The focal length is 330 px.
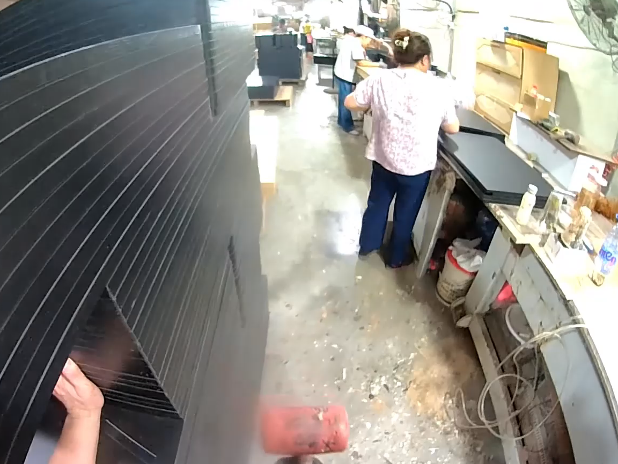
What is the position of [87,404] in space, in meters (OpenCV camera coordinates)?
(-0.270, 0.221, 0.303)

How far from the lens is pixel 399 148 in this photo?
63.10 inches

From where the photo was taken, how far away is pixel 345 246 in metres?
2.22

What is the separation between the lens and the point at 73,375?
28.6 cm

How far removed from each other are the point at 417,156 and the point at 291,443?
154.3cm

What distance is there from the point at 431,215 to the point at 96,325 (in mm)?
1828

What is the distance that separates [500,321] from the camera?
150.6 cm

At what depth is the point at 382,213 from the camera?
1982 millimetres

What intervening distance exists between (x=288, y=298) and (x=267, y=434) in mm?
1555

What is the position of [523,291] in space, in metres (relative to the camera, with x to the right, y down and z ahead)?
(0.937, 0.240, 1.181)

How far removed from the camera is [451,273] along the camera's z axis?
1774 mm

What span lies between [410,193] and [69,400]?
180.0 centimetres

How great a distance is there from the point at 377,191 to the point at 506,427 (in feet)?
4.79

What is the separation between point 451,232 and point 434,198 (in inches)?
16.49

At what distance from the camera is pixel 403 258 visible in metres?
2.04

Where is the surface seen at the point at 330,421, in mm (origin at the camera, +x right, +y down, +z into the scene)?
(33, 221, 343)

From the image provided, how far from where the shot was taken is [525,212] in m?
1.09

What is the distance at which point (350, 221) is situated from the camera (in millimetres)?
2427
